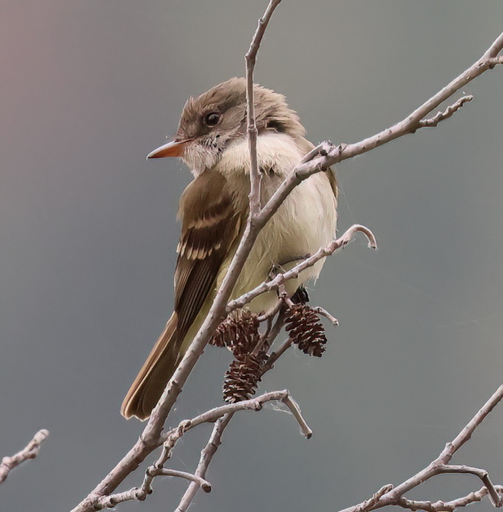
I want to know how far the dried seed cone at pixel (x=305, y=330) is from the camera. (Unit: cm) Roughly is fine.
Its depth is about 36 centimetres.
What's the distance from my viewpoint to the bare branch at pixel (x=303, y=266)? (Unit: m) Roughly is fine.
The camera is 0.32 metres from the bare branch at pixel (x=303, y=266).
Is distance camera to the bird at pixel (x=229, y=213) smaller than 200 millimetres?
no
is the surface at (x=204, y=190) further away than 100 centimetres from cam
no
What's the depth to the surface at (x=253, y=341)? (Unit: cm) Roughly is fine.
Somewhere near 37 centimetres.
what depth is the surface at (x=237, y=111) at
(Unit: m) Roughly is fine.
It's about 0.46 metres away.
